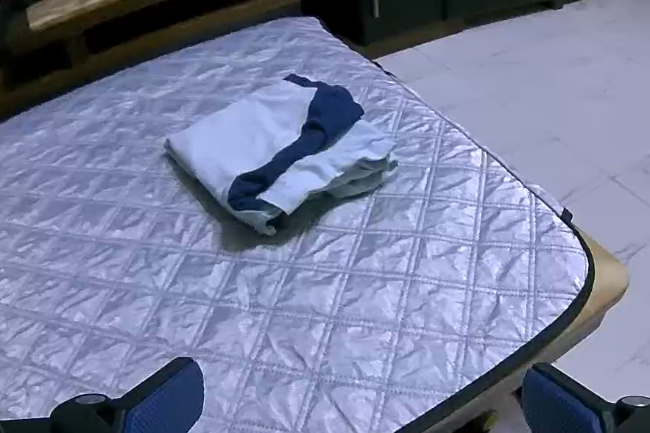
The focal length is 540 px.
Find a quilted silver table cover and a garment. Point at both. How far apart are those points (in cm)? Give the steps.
Quilted silver table cover: pixel (43, 263), depth ≈ 43.8 cm
Garment: pixel (296, 140), depth ≈ 49.4 cm
Offset in the image plane ≈ 26.0 cm
Depth offset = 49.4 − 43.8 = 5.6 cm
Distance = √(offset in the image plane² + depth offset²) = √(26.0² + 5.6²) = 26.6 cm
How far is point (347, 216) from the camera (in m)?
0.47
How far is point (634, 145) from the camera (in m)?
1.13
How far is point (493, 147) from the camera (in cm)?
113.4
